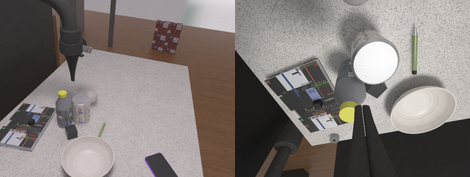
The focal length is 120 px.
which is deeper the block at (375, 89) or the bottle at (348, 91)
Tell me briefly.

The block is more distant.

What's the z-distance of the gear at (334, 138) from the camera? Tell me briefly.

I'd say 419 mm.

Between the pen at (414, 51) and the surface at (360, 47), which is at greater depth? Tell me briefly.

Farther: the pen at (414, 51)

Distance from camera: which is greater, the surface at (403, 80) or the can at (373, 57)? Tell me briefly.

Looks like the surface at (403, 80).

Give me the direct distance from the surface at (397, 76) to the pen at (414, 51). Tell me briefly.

Straight line: 72 mm.

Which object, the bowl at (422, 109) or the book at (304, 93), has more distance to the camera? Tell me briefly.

The bowl.

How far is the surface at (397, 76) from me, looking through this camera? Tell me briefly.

I'd say 308 mm.

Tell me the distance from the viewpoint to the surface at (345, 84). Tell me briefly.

About 188 mm from the camera.

